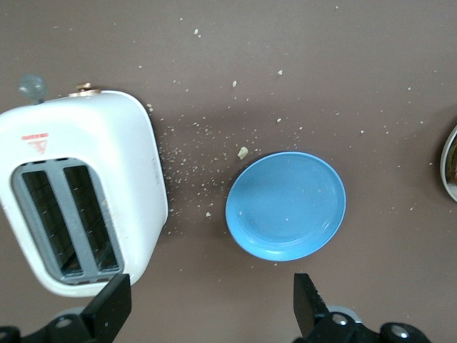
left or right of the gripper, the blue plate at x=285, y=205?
Hmm, right.

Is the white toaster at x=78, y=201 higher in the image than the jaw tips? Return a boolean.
True.

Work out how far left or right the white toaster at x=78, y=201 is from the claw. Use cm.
It's 15.0 cm to the left.

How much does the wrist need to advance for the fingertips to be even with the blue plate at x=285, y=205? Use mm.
Approximately 306 mm.

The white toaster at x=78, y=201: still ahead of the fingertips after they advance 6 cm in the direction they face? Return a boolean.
True

